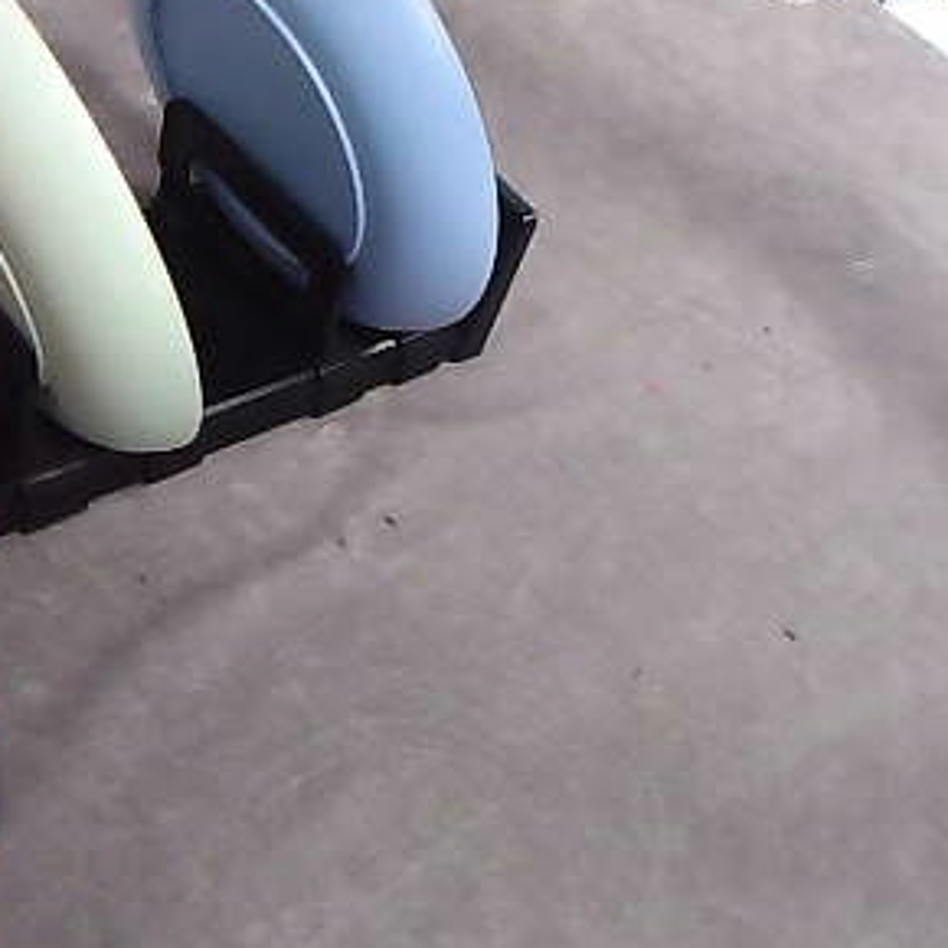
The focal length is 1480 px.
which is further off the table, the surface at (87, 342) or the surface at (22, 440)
The surface at (87, 342) is higher.

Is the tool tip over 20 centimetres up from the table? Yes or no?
Yes.

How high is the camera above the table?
It's 41.6 centimetres up.

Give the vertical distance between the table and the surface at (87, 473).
It's 1.8 centimetres up.

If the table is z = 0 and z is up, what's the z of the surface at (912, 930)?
Its height is 0.0 centimetres.

